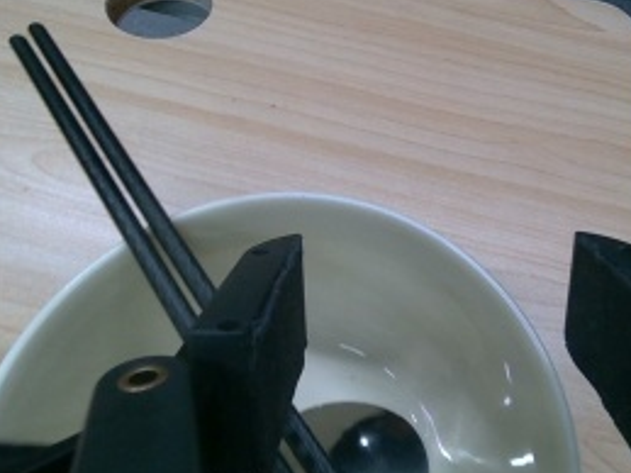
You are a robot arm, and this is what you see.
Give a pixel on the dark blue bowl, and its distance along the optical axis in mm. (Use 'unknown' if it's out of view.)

unknown

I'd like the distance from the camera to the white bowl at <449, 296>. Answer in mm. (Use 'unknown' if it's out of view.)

I'd estimate 136mm.

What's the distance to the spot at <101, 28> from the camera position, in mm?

Close to 265mm.

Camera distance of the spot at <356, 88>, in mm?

The camera is 249mm from the spot at <356, 88>.

